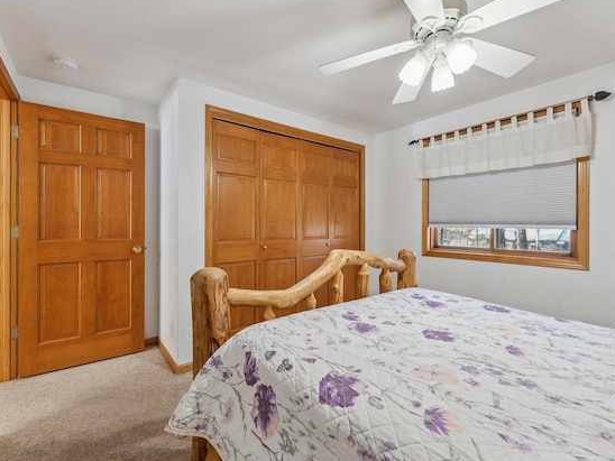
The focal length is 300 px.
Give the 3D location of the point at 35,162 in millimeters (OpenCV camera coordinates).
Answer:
(-2084, -526, 2282)

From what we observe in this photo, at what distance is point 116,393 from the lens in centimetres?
208

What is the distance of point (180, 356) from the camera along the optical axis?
7.85 feet

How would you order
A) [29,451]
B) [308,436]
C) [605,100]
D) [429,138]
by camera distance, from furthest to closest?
[429,138]
[605,100]
[29,451]
[308,436]

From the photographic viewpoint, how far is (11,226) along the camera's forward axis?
7.31 feet

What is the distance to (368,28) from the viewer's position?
1.77 m

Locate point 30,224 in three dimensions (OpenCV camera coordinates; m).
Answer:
(-2.09, -0.05, 2.26)

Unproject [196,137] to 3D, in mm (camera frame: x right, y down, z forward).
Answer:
(-905, -764, 2451)

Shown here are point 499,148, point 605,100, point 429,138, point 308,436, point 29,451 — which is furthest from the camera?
point 429,138

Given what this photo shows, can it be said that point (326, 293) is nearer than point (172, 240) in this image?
No

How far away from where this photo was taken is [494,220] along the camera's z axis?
9.31 ft

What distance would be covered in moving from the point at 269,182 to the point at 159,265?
135 cm

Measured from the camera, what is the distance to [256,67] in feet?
7.33

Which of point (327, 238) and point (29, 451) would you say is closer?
point (29, 451)

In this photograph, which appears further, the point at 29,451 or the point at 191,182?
the point at 191,182

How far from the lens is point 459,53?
4.37 ft

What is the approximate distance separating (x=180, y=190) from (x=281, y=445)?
2.02 m

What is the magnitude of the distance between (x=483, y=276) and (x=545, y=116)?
1464 millimetres

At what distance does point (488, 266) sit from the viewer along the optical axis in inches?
113

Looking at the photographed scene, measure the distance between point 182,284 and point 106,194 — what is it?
1.05 m

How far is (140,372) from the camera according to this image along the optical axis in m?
2.37

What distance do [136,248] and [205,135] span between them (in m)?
1.20

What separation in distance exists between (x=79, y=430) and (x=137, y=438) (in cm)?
37
